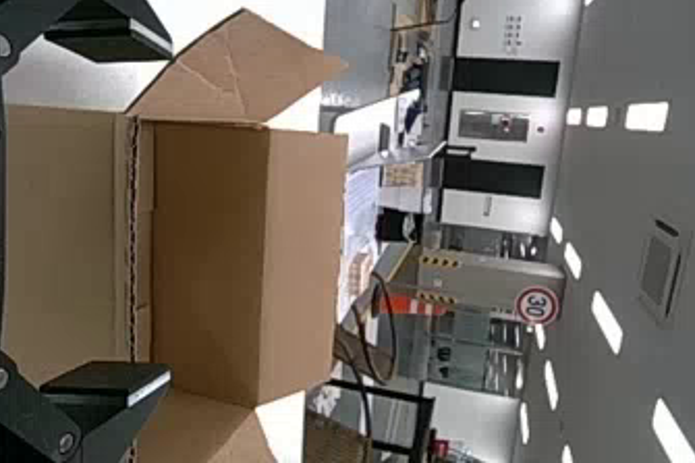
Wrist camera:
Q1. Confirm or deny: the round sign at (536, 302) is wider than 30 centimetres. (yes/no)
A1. yes

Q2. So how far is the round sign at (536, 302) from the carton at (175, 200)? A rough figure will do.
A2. around 504 centimetres

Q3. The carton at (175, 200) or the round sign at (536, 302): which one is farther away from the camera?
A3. the round sign

